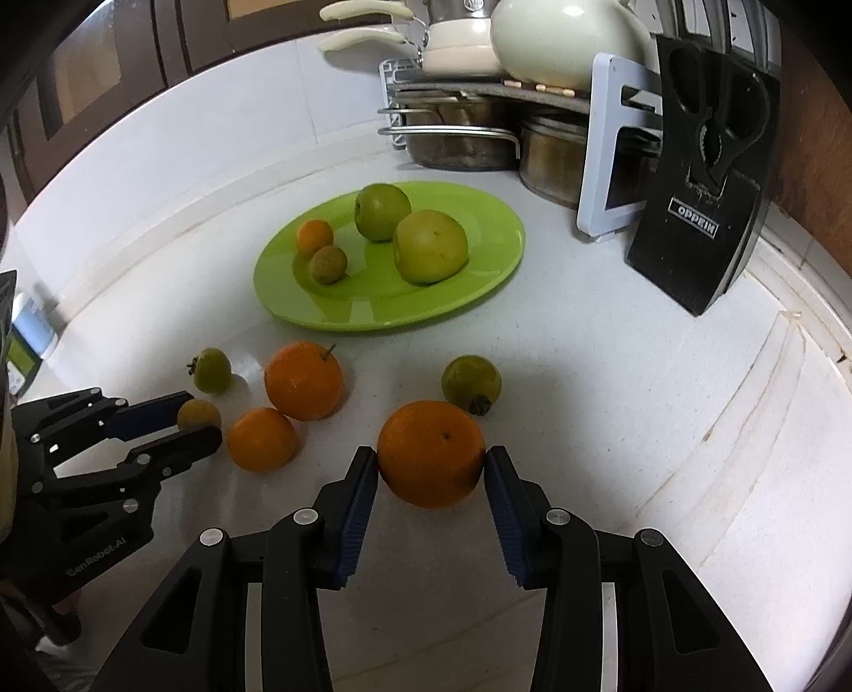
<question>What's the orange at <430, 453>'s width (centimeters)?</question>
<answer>~4.0 cm.</answer>
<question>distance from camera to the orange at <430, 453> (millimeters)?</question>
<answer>~109 mm.</answer>
